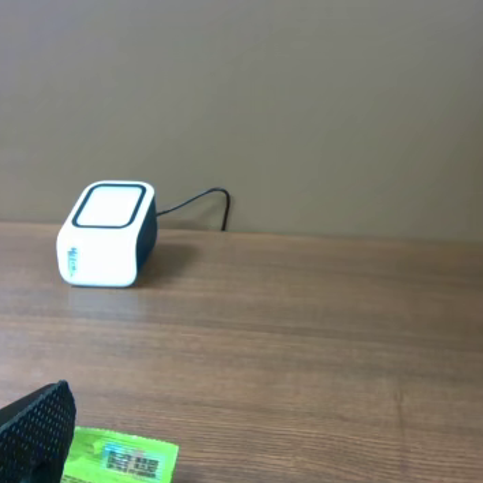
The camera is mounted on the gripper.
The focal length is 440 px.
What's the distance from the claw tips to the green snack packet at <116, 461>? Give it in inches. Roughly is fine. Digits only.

9

